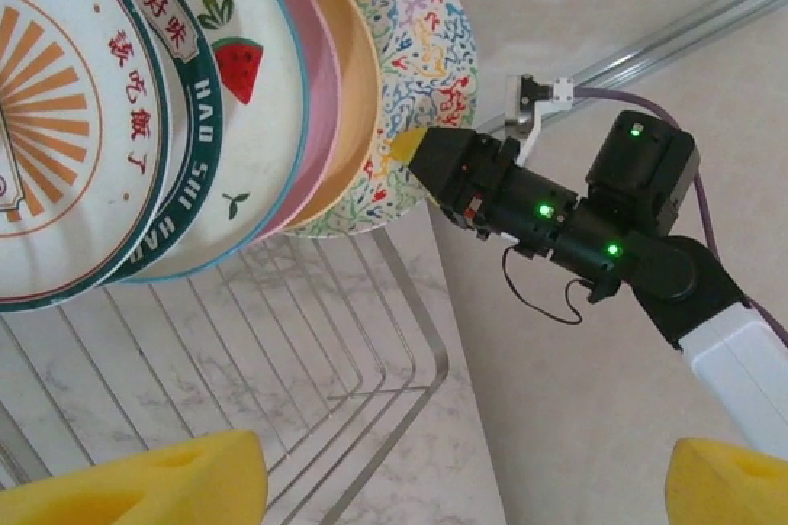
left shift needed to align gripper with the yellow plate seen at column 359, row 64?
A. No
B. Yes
B. Yes
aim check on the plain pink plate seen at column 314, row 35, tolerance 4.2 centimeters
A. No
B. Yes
A. No
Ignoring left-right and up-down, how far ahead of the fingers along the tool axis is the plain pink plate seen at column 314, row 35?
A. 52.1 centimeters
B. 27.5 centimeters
B. 27.5 centimeters
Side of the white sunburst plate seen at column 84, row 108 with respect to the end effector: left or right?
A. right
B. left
B. left
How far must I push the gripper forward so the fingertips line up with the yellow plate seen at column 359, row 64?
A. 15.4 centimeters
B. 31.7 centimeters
B. 31.7 centimeters
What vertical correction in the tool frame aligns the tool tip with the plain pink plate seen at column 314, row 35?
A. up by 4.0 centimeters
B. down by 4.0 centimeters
A. up by 4.0 centimeters
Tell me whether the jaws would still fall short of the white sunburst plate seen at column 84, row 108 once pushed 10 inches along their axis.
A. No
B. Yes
A. No
